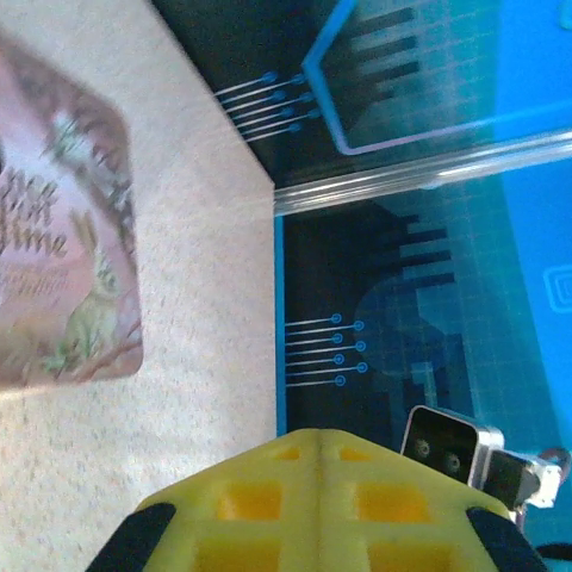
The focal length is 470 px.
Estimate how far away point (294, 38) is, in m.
0.619
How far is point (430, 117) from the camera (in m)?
0.765
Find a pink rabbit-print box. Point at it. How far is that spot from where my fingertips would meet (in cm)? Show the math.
Where the fingertips would meet: at (319, 455), depth ≈ 9.3 cm
Pink rabbit-print box: at (36, 288), depth ≈ 22.5 cm
Forward = object depth - fingertip depth = 22.5 - 9.3 = 13.2 cm
Right of the fingertips ≈ -13.6 cm
Down from the fingertips ≈ -3.2 cm
Straight-line distance = sqrt(forward^2 + right^2 + down^2) = sqrt(13.2^2 + (-13.6)^2 + (-3.2)^2) = 19.2 cm
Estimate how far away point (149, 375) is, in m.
0.435
